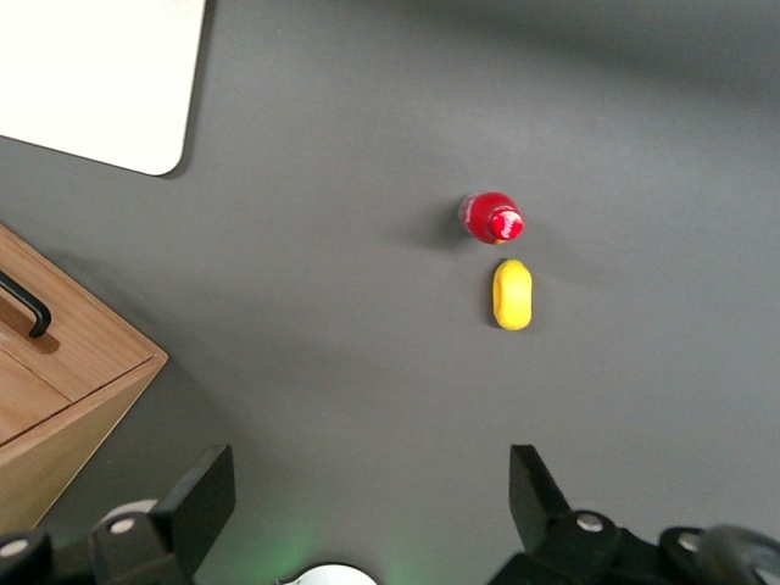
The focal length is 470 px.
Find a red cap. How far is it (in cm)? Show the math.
Pixel: (505, 222)
Edge pixels: (490, 225), (523, 225)
Size in the image = 523 - 490 = 33 px
Actual size ~ 2.8 cm
Distance = focal length * actual size / size in the image = 470 * 2.8 / 33 = 39.9 cm
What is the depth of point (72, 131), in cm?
55.3
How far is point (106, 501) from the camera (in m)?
0.663
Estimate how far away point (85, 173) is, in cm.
56.7
